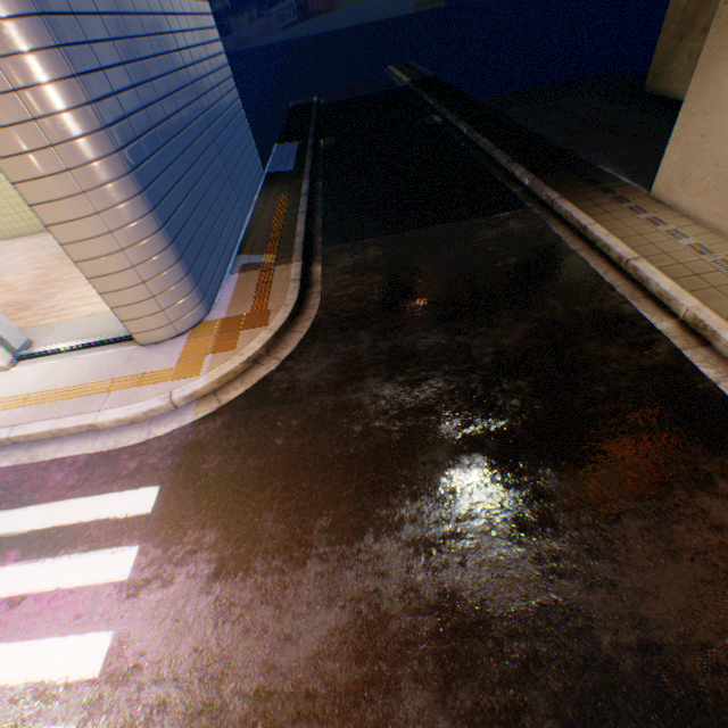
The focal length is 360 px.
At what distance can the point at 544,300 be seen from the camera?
19.6 feet

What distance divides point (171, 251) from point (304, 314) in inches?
94.3

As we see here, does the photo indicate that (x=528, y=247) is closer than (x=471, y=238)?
Yes

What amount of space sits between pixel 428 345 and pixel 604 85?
52.0 feet

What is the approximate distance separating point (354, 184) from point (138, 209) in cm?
753

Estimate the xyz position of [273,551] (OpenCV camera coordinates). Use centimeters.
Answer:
(-95, 197, 383)

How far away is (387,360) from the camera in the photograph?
220 inches

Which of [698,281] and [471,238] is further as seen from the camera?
[471,238]

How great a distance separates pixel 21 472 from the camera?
5.18m

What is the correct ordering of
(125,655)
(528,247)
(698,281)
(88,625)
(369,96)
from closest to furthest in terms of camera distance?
(125,655) < (88,625) < (698,281) < (528,247) < (369,96)

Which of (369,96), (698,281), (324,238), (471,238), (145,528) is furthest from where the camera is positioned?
(369,96)

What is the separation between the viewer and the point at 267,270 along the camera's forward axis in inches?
309

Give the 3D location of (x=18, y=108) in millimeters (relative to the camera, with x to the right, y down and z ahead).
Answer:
(-3946, -2919, 4160)

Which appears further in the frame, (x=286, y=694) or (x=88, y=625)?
(x=88, y=625)

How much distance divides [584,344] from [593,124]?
10012 mm

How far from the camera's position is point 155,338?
6.43 metres

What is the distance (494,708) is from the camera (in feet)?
9.00

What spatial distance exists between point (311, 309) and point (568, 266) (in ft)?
15.5

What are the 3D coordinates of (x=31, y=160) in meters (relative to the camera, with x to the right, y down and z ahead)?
(-4.08, -2.49, 4.46)

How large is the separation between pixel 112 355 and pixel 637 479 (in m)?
7.95

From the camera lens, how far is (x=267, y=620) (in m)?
3.39

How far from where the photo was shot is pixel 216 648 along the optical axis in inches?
130

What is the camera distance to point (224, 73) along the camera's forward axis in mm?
10438
